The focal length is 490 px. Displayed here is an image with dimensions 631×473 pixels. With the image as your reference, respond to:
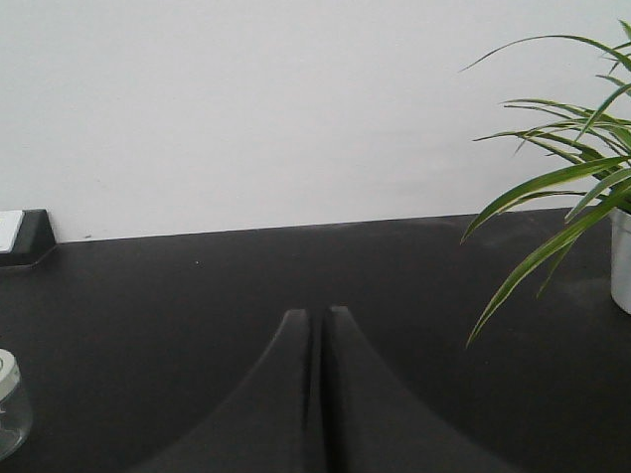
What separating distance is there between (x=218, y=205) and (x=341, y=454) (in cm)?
85.1

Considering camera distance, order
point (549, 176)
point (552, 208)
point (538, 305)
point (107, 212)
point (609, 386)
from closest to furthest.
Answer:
1. point (609, 386)
2. point (549, 176)
3. point (538, 305)
4. point (107, 212)
5. point (552, 208)

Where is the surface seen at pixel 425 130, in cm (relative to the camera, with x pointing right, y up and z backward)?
(20.0, 19.2, -87.9)

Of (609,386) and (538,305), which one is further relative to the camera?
(538,305)

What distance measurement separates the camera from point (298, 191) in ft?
2.955

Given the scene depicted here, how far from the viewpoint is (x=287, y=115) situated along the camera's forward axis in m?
0.845

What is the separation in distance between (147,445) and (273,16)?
0.636 m

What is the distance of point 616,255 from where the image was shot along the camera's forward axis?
0.618 metres

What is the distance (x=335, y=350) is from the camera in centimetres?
9.6

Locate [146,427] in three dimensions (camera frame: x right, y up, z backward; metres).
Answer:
(-0.160, -0.182, -0.472)

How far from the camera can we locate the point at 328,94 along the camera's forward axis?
836 mm

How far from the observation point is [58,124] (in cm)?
82.5

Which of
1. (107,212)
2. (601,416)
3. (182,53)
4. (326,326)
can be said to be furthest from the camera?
(107,212)

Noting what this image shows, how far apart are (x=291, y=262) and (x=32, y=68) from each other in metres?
0.521

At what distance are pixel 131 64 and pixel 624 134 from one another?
0.708m

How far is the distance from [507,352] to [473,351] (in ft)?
0.120

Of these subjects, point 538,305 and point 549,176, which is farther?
point 538,305

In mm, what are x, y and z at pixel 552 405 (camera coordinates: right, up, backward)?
(228, -163, -477)

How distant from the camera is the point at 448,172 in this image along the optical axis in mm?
917

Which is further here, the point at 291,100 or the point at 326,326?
the point at 291,100

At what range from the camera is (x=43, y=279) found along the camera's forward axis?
77.2cm

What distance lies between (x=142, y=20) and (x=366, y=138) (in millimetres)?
413

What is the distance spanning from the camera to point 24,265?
2.703 ft
